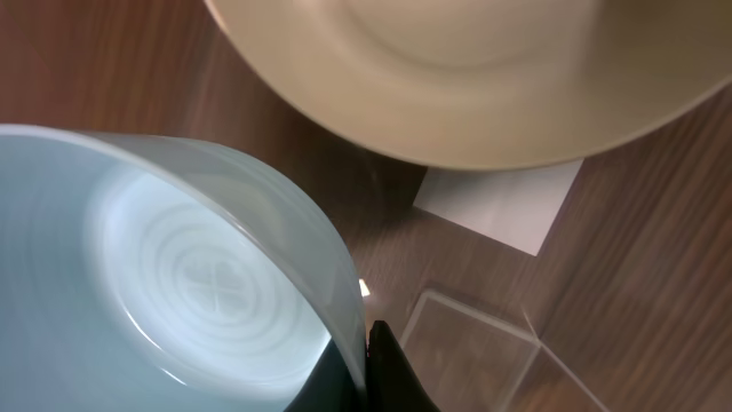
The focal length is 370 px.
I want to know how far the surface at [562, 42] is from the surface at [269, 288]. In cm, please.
15 cm
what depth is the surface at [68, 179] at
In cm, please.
10 cm
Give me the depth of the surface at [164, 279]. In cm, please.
12 cm
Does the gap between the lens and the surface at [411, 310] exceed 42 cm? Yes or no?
no
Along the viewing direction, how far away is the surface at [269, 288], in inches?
5 in
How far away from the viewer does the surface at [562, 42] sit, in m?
0.15 m
